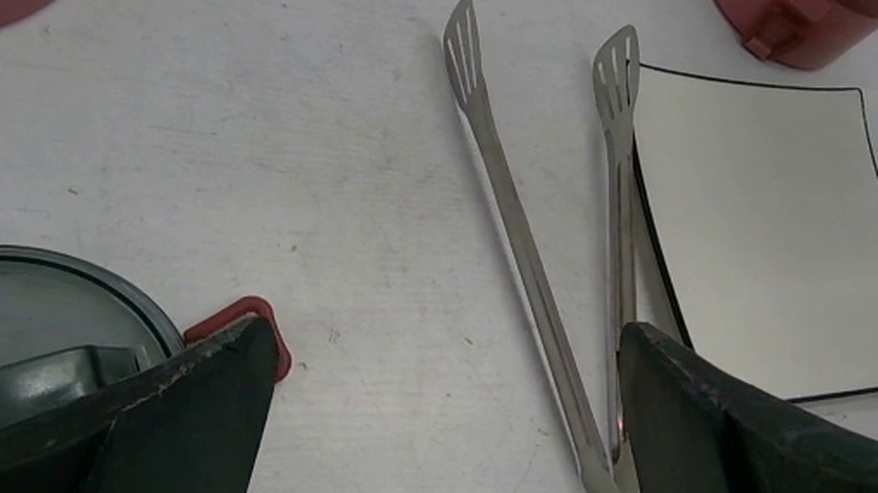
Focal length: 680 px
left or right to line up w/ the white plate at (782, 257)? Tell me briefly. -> Right!
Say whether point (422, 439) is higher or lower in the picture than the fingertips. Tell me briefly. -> Point (422, 439) is lower in the picture.
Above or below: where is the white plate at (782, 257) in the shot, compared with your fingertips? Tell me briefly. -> The white plate at (782, 257) appears above the fingertips in the shot.
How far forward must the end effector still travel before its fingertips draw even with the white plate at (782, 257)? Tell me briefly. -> 18.9 centimeters ahead.
